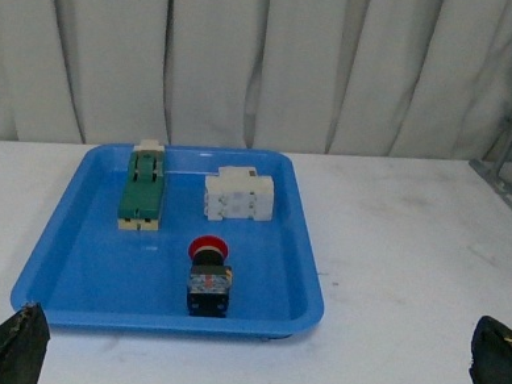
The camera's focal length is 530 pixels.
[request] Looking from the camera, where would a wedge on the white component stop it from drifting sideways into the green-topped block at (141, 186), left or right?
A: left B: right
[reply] A: left
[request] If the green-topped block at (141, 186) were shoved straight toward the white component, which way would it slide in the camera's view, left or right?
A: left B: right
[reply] B: right
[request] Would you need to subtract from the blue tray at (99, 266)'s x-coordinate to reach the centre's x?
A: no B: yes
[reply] A: no
